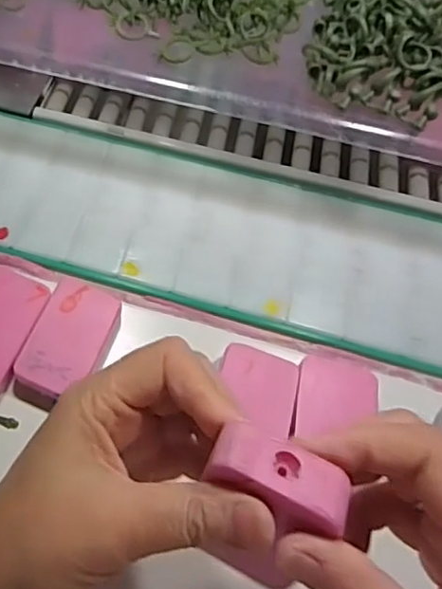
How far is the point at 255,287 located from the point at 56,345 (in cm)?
13.8

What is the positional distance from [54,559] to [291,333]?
22.7 cm

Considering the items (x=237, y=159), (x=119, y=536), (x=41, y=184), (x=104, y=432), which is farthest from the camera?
(x=237, y=159)

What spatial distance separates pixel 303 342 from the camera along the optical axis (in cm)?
40.2

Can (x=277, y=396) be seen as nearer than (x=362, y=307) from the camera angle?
Yes

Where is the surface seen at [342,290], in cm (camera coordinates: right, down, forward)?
(7.9, -0.6, 41.2)

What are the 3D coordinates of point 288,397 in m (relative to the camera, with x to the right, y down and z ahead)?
(0.037, 0.057, 0.363)

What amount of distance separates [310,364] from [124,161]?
197mm

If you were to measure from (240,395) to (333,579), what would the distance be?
155 mm

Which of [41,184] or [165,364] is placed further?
[41,184]

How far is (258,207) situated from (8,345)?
201mm

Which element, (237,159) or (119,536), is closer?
(119,536)

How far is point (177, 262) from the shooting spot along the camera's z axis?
15.80 inches

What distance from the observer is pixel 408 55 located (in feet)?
1.20

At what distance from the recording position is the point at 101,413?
22.8 centimetres

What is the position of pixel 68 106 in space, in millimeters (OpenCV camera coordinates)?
(-128, -158, 454)

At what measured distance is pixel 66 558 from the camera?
0.670 feet

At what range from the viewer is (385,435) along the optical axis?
216mm

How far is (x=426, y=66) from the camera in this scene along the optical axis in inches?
14.06

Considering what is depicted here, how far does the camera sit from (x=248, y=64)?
1.200 feet

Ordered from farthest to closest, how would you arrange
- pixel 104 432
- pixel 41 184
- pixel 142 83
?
pixel 41 184, pixel 142 83, pixel 104 432

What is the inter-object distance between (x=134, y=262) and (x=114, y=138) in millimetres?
114

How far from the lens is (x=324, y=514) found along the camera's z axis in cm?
20.6
